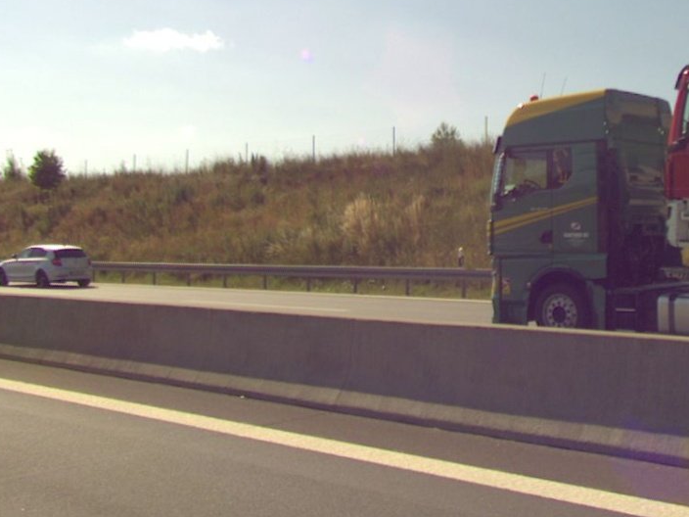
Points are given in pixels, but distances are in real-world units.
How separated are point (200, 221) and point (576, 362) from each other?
3827 centimetres

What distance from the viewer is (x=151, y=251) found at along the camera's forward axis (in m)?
43.5

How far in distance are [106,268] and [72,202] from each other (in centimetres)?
2571

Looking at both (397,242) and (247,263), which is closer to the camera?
(397,242)

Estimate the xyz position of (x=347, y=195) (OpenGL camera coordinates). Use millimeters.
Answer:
(193, 2511, -39550)

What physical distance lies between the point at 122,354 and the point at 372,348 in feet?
11.9

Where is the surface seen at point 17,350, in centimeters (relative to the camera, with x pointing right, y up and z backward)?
(-395, -107, -1224)

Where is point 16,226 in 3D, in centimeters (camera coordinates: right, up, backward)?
(-1852, 182, -5681)

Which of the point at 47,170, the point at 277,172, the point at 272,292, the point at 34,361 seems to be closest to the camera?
the point at 34,361

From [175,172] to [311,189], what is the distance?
13.7 meters

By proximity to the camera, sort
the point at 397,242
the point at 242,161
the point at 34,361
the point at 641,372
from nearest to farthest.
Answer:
the point at 641,372 < the point at 34,361 < the point at 397,242 < the point at 242,161

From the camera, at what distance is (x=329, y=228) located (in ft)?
119

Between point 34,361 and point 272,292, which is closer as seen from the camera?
point 34,361

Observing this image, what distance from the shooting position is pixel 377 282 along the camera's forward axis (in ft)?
108

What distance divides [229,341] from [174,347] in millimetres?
871

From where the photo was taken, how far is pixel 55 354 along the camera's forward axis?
38.0ft

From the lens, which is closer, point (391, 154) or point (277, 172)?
point (391, 154)

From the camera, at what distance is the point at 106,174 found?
191 feet

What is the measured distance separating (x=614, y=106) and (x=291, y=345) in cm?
700

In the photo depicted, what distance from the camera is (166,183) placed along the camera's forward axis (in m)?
50.9

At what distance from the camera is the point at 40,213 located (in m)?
56.1

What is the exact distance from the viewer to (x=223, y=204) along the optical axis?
44480 mm

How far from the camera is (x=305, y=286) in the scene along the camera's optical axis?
2980cm
